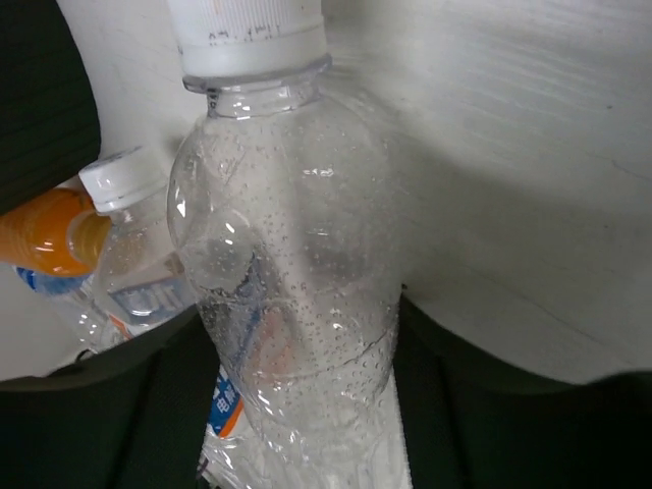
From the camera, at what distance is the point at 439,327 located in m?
0.103

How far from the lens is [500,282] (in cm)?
11.2

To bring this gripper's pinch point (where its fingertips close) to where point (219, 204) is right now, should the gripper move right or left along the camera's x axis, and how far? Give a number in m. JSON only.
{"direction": "left", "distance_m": 0.018}

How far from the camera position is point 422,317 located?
11.1 centimetres

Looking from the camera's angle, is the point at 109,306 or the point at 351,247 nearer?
the point at 351,247

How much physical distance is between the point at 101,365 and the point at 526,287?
0.340 feet

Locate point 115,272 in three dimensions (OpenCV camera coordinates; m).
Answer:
(-0.089, 0.009, 0.168)

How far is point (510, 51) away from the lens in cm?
7.9

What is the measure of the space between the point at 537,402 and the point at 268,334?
6.9 centimetres

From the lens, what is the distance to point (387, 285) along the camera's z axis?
4.60 inches

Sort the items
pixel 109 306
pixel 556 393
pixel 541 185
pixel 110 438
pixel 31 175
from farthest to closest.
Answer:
pixel 31 175 → pixel 109 306 → pixel 541 185 → pixel 110 438 → pixel 556 393

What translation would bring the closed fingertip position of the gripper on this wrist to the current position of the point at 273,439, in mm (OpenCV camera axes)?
(-10, 43, -24)

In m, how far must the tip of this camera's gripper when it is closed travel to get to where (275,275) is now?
0.056

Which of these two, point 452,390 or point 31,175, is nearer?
point 452,390

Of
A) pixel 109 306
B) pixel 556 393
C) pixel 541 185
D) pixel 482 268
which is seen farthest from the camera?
pixel 109 306

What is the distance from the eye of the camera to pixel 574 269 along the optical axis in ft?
0.316

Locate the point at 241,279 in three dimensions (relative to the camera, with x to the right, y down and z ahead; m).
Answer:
(-0.020, 0.007, 0.096)

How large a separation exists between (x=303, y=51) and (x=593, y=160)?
64 millimetres

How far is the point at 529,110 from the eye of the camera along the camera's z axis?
8.3cm

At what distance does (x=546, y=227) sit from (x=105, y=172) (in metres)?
0.151

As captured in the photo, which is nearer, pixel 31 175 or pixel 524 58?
pixel 524 58

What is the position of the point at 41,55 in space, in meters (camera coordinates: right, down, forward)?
(-0.130, -0.089, 0.180)

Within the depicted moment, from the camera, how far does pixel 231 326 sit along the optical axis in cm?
10.3

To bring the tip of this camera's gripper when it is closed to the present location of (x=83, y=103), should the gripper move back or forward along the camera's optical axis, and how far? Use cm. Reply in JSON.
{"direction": "forward", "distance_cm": 5.5}

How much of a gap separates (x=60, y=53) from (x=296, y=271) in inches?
6.98

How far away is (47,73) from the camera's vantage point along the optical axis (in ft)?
0.606

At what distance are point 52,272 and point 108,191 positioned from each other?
0.528 ft
